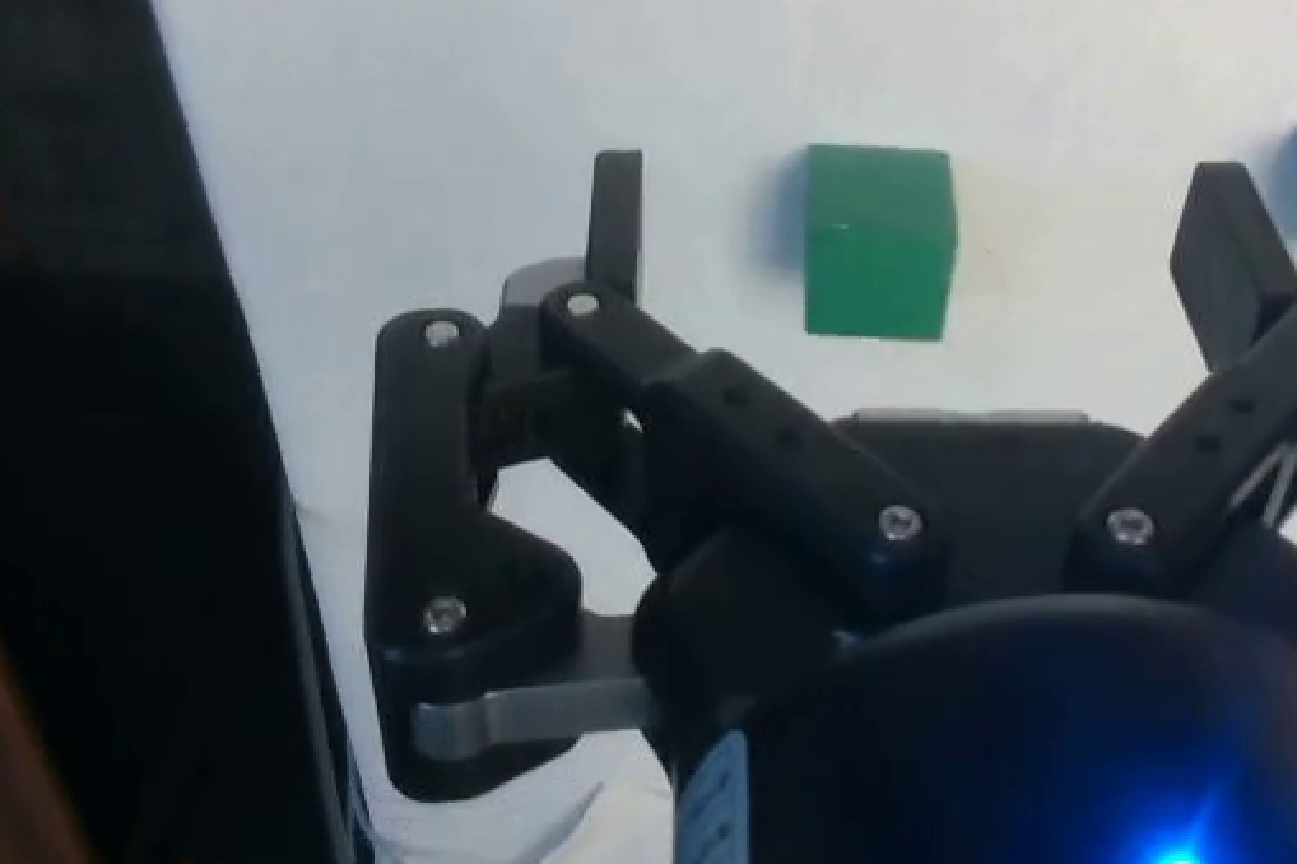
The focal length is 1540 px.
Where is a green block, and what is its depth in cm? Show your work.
Pixel: (880, 243)
Edge pixels: (881, 149), (881, 335)
Size in the image = 335 - 149 = 186 px
Physical size: about 6.6 cm
Depth = focal length * physical size / size in the image = 1540 * 6.6 / 186 = 54.6 cm
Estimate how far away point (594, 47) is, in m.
0.537
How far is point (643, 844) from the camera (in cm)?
87.4
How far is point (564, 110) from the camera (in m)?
0.555
